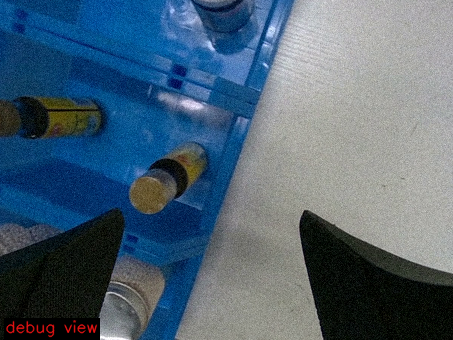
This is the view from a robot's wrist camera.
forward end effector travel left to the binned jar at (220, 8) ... 18.3 cm
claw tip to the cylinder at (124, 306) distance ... 13.7 cm
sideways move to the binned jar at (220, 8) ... Right 0.3 cm
